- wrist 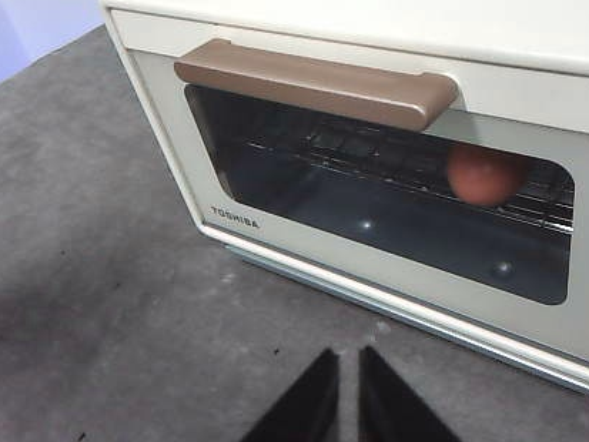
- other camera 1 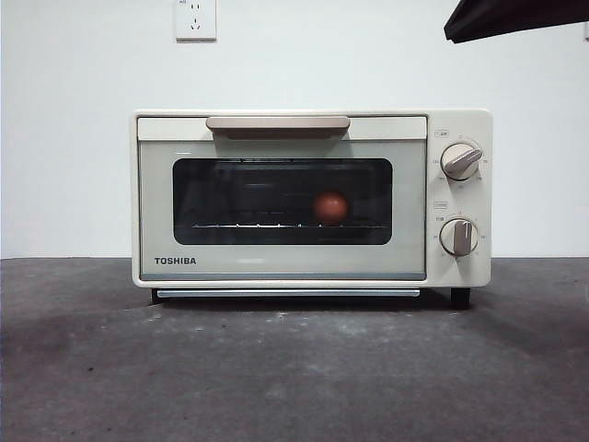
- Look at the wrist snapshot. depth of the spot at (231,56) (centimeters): 29.9
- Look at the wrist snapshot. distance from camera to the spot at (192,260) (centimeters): 48.8
